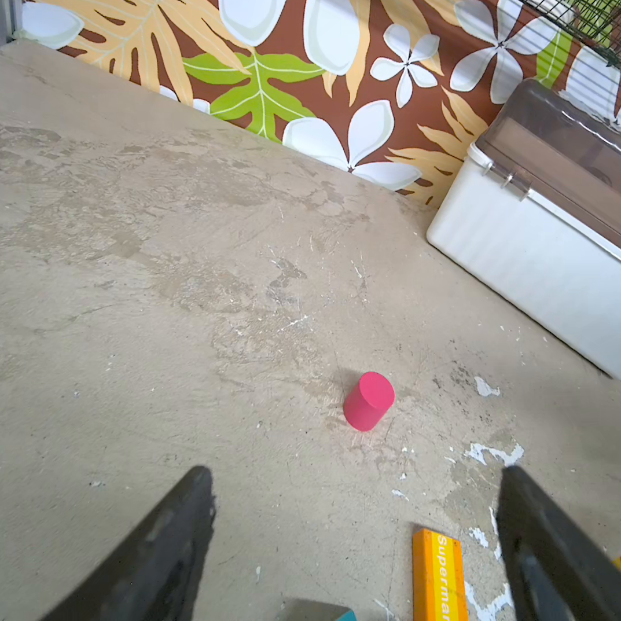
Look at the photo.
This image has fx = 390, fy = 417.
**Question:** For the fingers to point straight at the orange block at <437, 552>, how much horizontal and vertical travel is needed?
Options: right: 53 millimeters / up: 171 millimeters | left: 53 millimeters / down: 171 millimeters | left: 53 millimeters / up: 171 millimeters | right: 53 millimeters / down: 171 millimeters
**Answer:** right: 53 millimeters / down: 171 millimeters

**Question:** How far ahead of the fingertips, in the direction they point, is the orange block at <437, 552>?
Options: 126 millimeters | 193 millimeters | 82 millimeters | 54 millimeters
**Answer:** 82 millimeters

